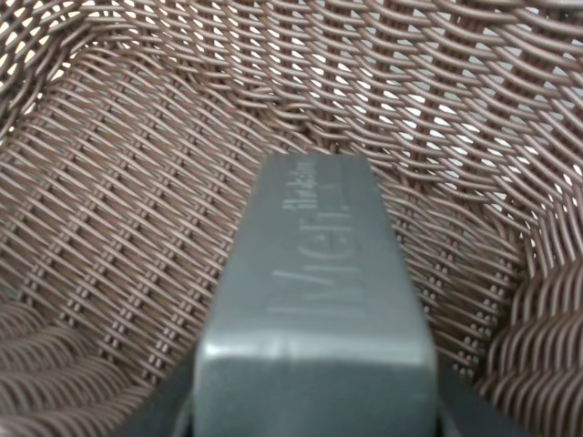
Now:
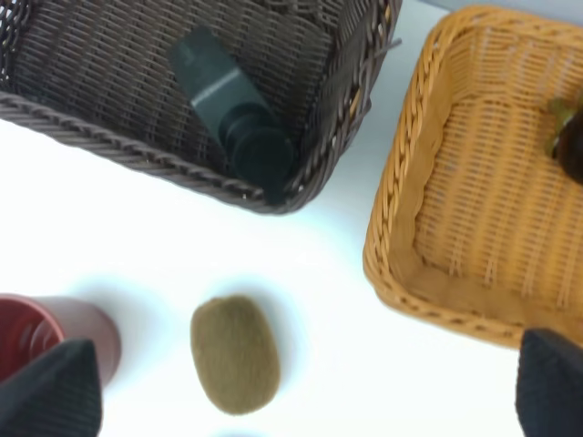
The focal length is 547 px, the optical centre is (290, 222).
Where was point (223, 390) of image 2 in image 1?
out of view
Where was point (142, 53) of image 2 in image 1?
[172, 221]
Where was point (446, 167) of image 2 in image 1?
out of view
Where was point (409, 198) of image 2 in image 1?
out of view
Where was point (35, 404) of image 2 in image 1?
on the gripper
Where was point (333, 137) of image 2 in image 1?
out of view
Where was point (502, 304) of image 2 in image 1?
out of view
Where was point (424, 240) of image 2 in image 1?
out of view
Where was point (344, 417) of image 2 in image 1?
out of view
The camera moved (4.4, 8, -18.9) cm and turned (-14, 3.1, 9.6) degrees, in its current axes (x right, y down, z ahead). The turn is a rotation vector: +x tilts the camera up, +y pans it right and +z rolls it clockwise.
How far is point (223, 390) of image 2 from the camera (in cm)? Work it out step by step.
Same point in image 1: out of view, so can't triangulate
Depth by eye ≈ 34.2 cm
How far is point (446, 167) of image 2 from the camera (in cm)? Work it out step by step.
Same point in image 1: out of view, so can't triangulate
Depth by eye ≈ 37.8 cm
